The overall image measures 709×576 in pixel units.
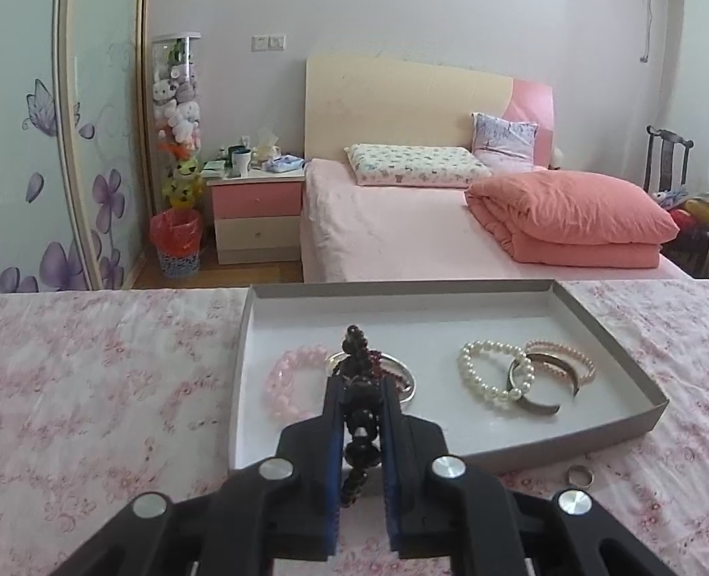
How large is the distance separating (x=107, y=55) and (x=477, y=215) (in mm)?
1715

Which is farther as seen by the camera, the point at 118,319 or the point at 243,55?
the point at 243,55

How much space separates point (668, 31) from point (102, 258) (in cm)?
391.3

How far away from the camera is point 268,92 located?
1.969m

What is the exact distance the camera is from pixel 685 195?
1.895m

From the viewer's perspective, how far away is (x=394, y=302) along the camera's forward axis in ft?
1.316

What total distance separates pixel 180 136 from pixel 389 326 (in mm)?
1845

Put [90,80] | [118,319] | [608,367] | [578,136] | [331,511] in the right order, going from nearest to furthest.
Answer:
1. [331,511]
2. [608,367]
3. [118,319]
4. [90,80]
5. [578,136]

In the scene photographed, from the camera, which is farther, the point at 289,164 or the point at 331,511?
the point at 289,164

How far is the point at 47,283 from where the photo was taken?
1.081m

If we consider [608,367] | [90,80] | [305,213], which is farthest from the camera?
[305,213]

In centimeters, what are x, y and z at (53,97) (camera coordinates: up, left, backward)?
(64.3, 102.1, -100.1)

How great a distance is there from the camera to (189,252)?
1.852 metres

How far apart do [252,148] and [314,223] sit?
0.800 metres

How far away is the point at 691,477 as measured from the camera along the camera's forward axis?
216 mm

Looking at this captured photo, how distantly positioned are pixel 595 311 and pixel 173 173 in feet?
6.532

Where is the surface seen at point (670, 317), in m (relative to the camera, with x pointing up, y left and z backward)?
(-0.038, -0.415, -0.424)

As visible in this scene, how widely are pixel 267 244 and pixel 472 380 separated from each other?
1797 millimetres

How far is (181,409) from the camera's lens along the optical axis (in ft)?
0.917

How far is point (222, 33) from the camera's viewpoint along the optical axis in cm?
176.1

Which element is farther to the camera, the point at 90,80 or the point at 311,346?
the point at 90,80

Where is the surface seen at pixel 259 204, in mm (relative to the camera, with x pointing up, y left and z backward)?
(398, 456, -1904)

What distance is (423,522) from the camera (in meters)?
0.063
